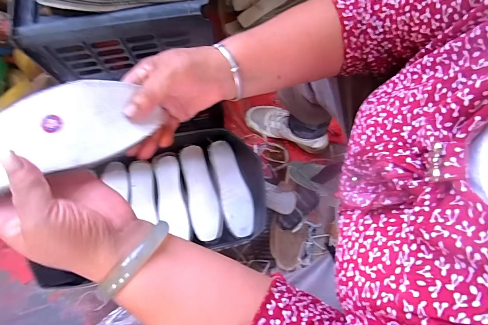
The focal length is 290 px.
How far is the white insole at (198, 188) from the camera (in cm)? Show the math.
Edges: (190, 146), (211, 241)
Physical span ≈ 23.5 cm
Span in the image = √((211 − 190)² + (241 − 146)²) = 97 px
Distance = focal length × physical span / span in the image = 290 × 23.5 / 97 = 70.3 cm
